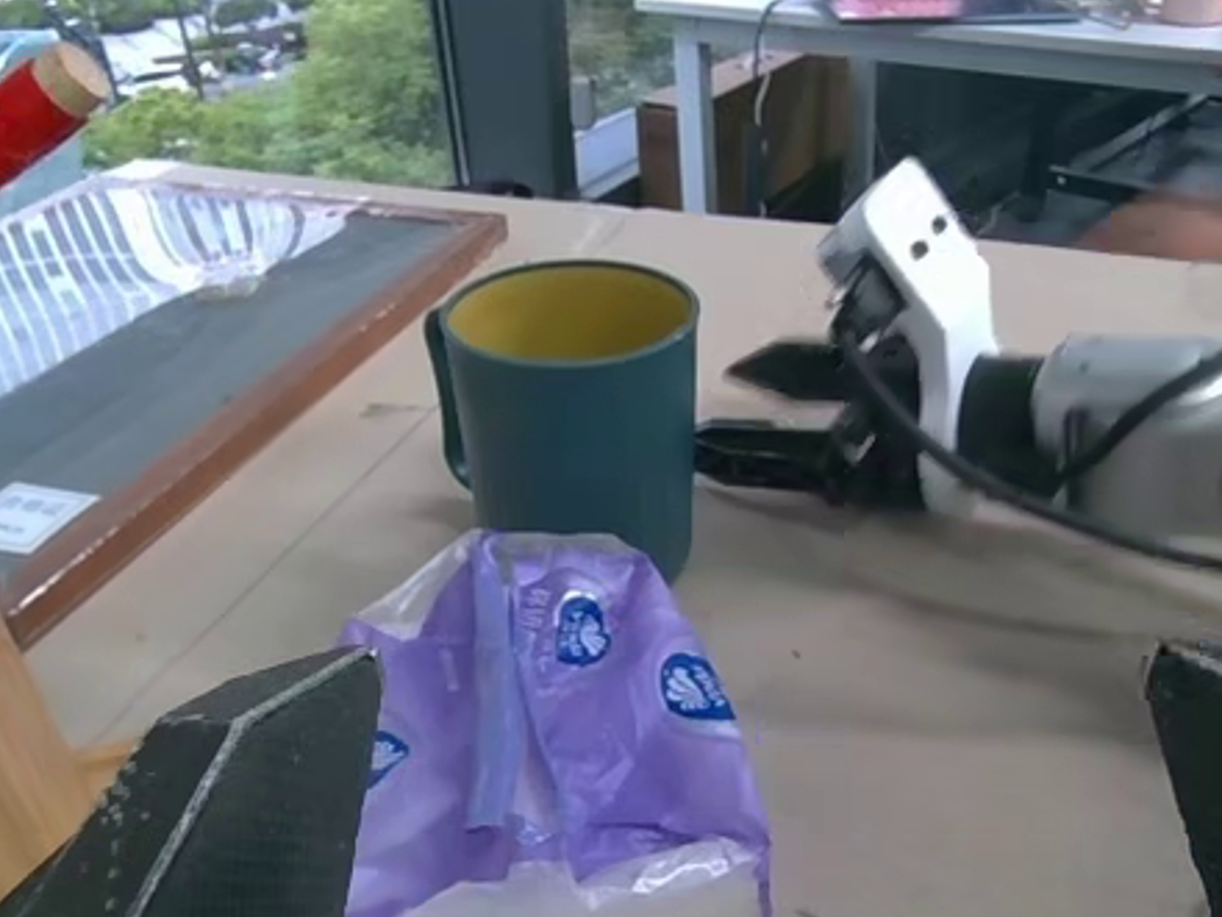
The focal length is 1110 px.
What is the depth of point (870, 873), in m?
0.28
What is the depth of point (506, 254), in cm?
63.7
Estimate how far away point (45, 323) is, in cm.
54.1
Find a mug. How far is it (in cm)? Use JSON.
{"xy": [576, 412], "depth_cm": 31.9}
